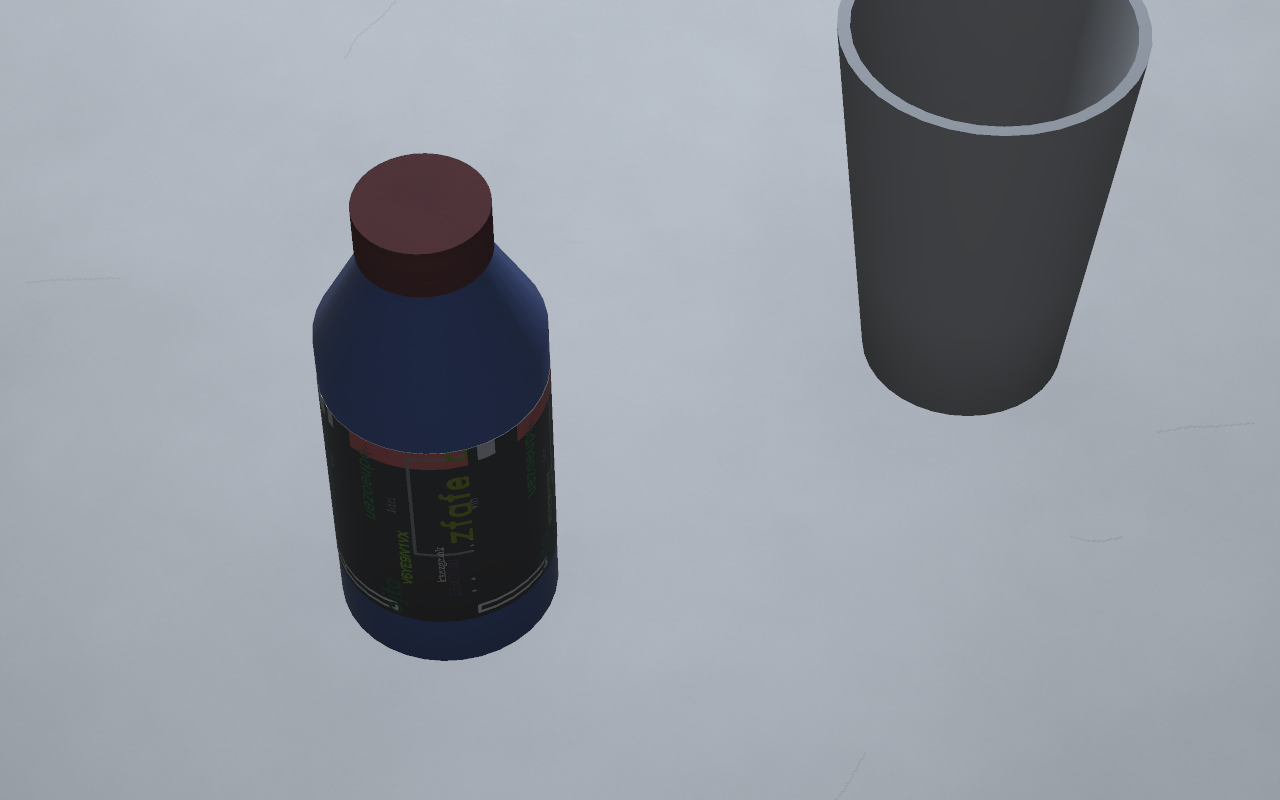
Give me the range from the camera to the cup at [980, 197].
(1) 130.1 in
(2) 60.7 in
(3) 278.8 in
(4) 28.3 in
Answer:
(4)
Estimate the real-world distance between the cup at [980, 197] and the bottle at [437, 418].
(1) 5.4 in
(2) 3.8 in
Answer:
(1)
Which is nearer to us in this shot, the bottle at [437, 418] or pixel [1147, 0]?
(1) pixel [1147, 0]
(2) the bottle at [437, 418]
Answer:
(2)
Checking: how far is pixel [370, 152] from my camera right now?
(1) 33.5 in
(2) 61.3 in
Answer:
(1)
For this image, is pixel [289, 587] less than 70 in away from the camera?
(1) Yes
(2) No
Answer:
(1)
Looking at this photo, what's the depth of pixel [677, 490]?
(1) 30.4 in
(2) 60.6 in
Answer:
(1)
From this vantage point, how far off is pixel [308, 413]?
(1) 31.1 in
(2) 58.8 in
(3) 210.2 in
(4) 111.2 in
Answer:
(1)
